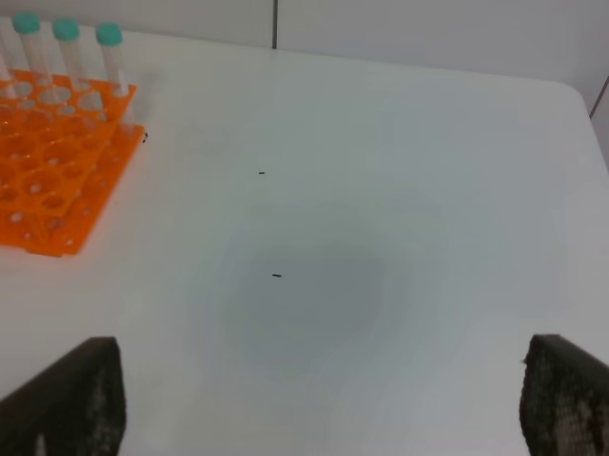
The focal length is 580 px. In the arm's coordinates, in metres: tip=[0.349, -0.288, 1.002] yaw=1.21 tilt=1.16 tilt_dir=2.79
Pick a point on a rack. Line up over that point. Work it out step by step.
Rack: pixel (47, 171)
Spot straight below the gripper: below the image
Error right in the image: about -0.201 m
Error up in the image: about 0.298 m
Image right, in the arm's axes = (cos(yaw), sin(yaw)) = (cos(1.21), sin(1.21)) = (0.353, 0.936)
Image up, in the arm's axes = (-sin(yaw), cos(yaw)) = (-0.936, 0.353)
Move = error right * image right + error up * image up = -0.201 * (0.353, 0.936) + 0.298 * (-0.936, 0.353) = (-0.350, -0.083) m
Goal = tip + move = (0.349, -0.288) + (-0.350, -0.083) = (-0.001, -0.371) m
Distance to move = sqrt((-0.350)^2 + (-0.083)^2) = 0.360 m
Lined up already (within 0.02 m)? 0.360 >= 0.02, so no
